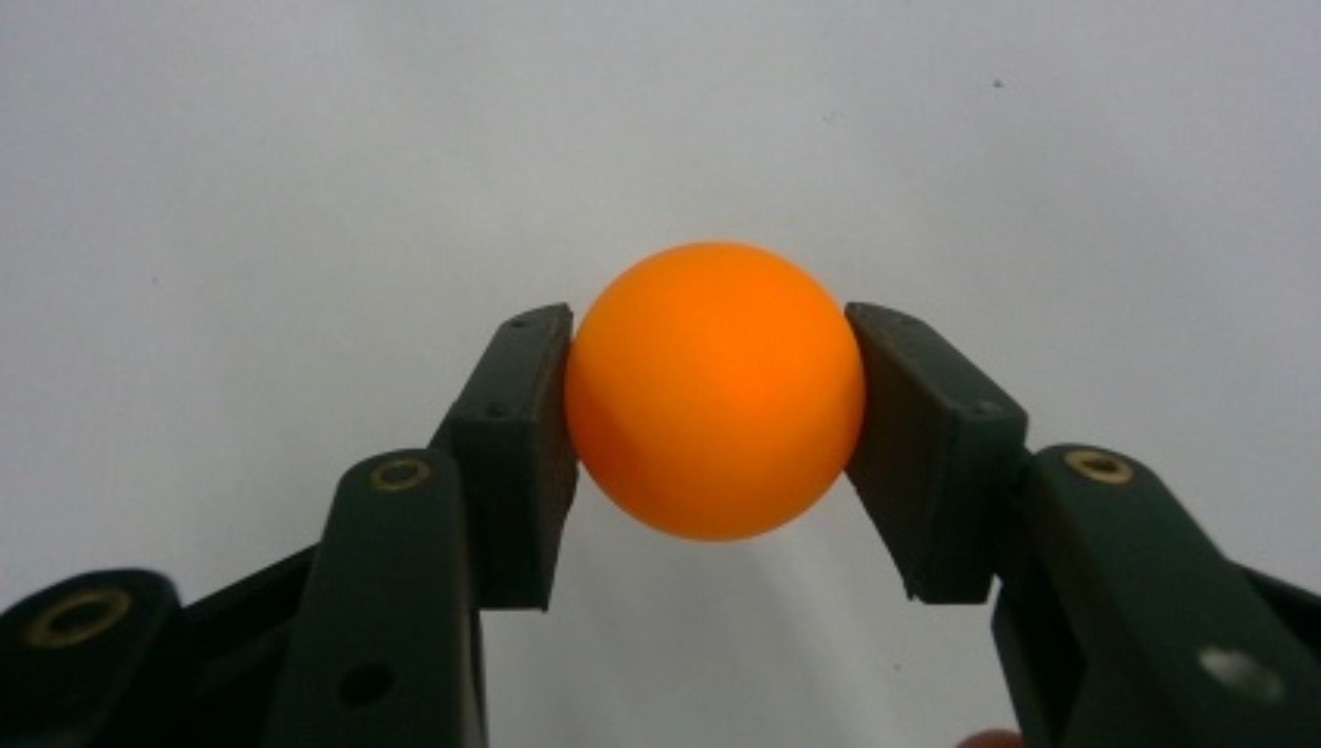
Query: Does the small smooth orange ball measure less than 2 cm from side to side?
Result: nope
Query: Give the depth of the small smooth orange ball relative to the camera. Report lengths in centimetres.
Result: 9 cm
